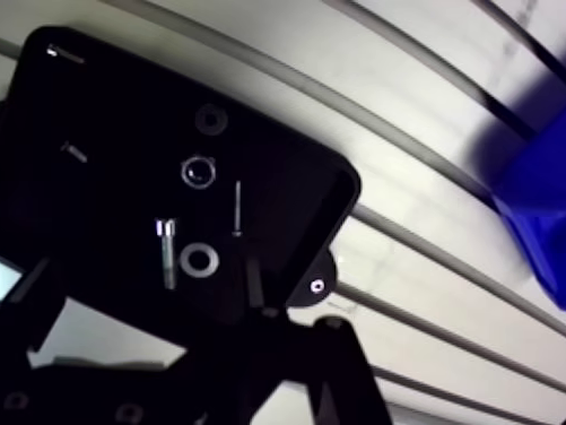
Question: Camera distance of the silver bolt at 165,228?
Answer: About 24.4 cm

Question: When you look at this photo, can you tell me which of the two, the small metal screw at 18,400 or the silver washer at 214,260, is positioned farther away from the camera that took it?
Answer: The silver washer

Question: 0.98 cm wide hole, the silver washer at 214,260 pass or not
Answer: No

